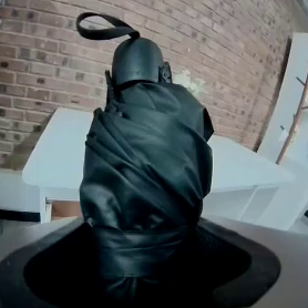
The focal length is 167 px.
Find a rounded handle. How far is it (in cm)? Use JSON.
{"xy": [139, 63], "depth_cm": 9.9}
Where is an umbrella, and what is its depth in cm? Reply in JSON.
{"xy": [145, 168], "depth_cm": 6.8}
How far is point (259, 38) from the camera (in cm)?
103.9
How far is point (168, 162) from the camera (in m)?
0.069
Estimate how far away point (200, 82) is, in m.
0.768
